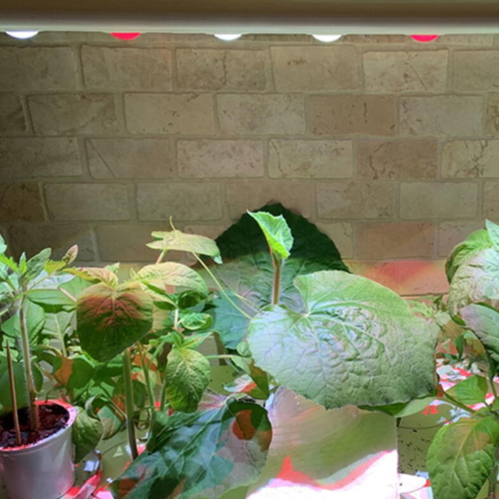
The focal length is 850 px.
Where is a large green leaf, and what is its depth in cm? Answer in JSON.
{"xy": [346, 344], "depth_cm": 68.6}
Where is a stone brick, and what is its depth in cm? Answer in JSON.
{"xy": [222, 69], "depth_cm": 93.4}
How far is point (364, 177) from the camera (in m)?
0.991
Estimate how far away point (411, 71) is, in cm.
94.8
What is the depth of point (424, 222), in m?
1.018
